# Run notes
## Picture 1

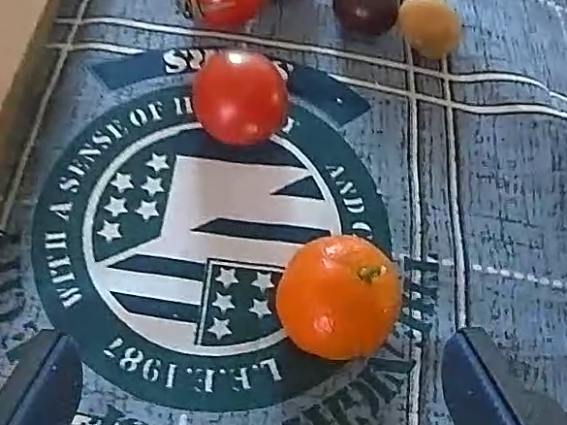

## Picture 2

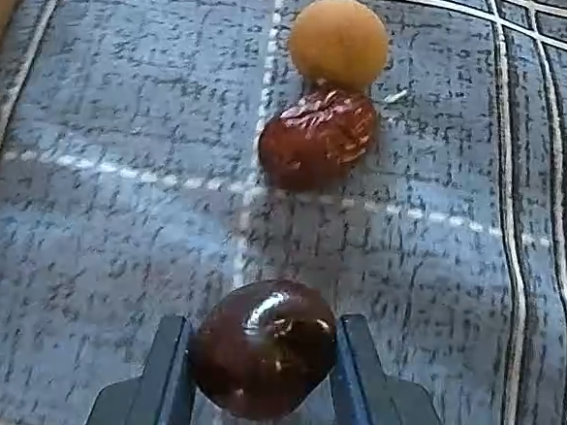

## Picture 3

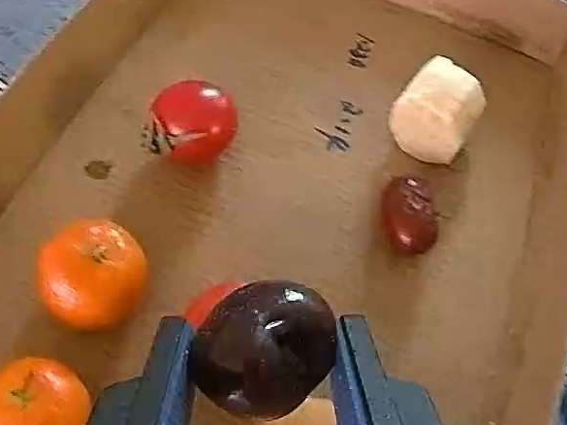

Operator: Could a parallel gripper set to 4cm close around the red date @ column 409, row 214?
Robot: Yes.
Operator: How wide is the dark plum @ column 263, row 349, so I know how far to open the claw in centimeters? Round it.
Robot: 3cm.
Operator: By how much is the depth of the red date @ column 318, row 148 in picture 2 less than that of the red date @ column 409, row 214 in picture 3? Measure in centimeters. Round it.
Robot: 7cm.
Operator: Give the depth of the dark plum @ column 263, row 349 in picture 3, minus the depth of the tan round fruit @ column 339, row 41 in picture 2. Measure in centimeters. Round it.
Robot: -5cm.
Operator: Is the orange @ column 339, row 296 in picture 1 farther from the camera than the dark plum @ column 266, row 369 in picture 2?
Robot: Yes.
